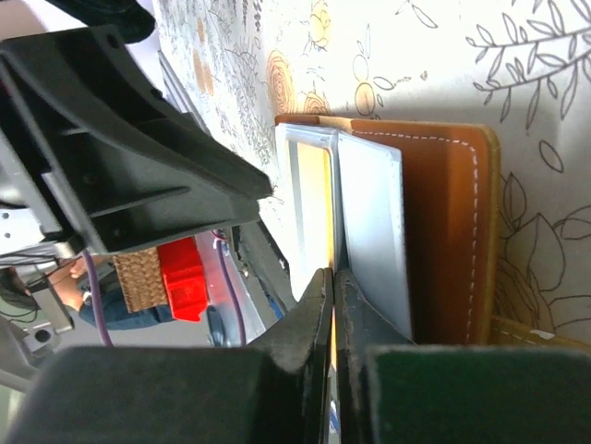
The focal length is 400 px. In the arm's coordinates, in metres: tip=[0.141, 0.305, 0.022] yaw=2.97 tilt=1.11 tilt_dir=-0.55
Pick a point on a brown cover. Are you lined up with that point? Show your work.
Brown cover: pixel (446, 230)
Where the gripper would land if lowered vertically: (377, 261)
Gap right in the picture ≈ 0.045 m
Gap up in the picture ≈ 0.041 m
Picture right, in the arm's axes = (cos(yaw), sin(yaw)) = (cos(2.97), sin(2.97)) = (-0.985, 0.171)
Picture up, in the arm's axes = (-sin(yaw), cos(yaw)) = (-0.171, -0.985)
Move = gap right * picture right + gap up * picture up = 0.045 * (-0.985, 0.171) + 0.041 * (-0.171, -0.985) = (-0.051, -0.033) m
Target = tip + move = (0.141, 0.305) + (-0.051, -0.033) = (0.090, 0.272) m
Distance to move = sqrt((-0.051)^2 + (-0.033)^2) = 0.061 m
Lined up (within 0.02 m)? 0.061 >= 0.02, so no
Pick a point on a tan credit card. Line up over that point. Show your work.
Tan credit card: pixel (313, 203)
Where the gripper would land if lowered vertically: (377, 261)
Gap right in the picture ≈ -0.015 m
Gap up in the picture ≈ 0.023 m
Picture right, in the arm's axes = (cos(yaw), sin(yaw)) = (cos(2.97), sin(2.97)) = (-0.985, 0.171)
Picture up, in the arm's axes = (-sin(yaw), cos(yaw)) = (-0.171, -0.985)
Move = gap right * picture right + gap up * picture up = -0.015 * (-0.985, 0.171) + 0.023 * (-0.171, -0.985) = (0.011, -0.025) m
Target = tip + move = (0.141, 0.305) + (0.011, -0.025) = (0.152, 0.280) m
Distance to move = sqrt(0.011^2 + (-0.025)^2) = 0.027 m
Already lined up (within 0.02 m)? 0.027 >= 0.02, so no
